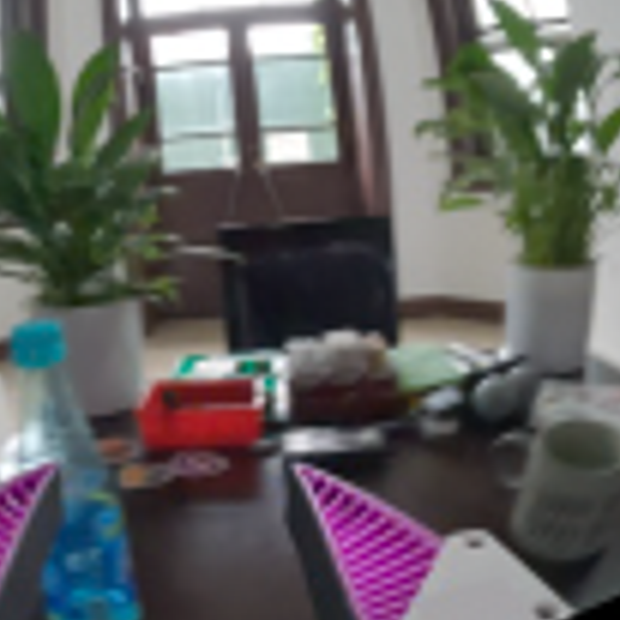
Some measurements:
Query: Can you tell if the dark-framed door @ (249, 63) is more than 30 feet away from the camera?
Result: No.
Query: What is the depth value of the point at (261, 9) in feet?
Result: 13.9 feet.
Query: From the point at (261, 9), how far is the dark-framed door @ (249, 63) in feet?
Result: 1.8 feet.
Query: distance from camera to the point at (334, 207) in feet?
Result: 15.8 feet.
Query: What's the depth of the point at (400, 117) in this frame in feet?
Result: 14.2 feet.
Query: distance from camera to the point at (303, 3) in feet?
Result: 14.0 feet.
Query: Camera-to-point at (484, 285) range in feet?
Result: 14.9 feet.
